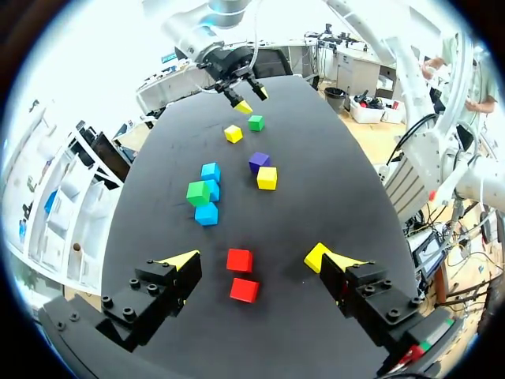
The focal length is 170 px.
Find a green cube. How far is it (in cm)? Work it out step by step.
Location: (199, 191)
Opposite edges: (198, 181), (198, 206)
Size in the image = 206 - 181 = 25 px
Physical size ~ 4.1 cm
Depth = focal length * physical size / size in the image = 170 * 4.1 / 25 = 27.9 cm
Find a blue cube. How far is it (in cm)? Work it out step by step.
Location: (206, 213)
Opposite edges: (206, 204), (206, 225)
Size in the image = 225 - 204 = 21 px
Physical size ~ 3.6 cm
Depth = focal length * physical size / size in the image = 170 * 3.6 / 21 = 29.1 cm
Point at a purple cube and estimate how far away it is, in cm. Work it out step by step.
Location: (260, 159)
Opposite edges: (250, 166), (268, 155)
Size in the image = sqrt((268 - 250)**2 + (166 - 155)**2) = 21 px
Physical size ~ 4.1 cm
Depth = focal length * physical size / size in the image = 170 * 4.1 / 21 = 33.2 cm
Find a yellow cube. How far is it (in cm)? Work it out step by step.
Location: (267, 174)
Opposite edges: (266, 166), (266, 189)
Size in the image = 189 - 166 = 23 px
Physical size ~ 4.0 cm
Depth = focal length * physical size / size in the image = 170 * 4.0 / 23 = 29.6 cm
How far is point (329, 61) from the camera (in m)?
1.97
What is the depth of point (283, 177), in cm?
32.1
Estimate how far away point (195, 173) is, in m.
0.36
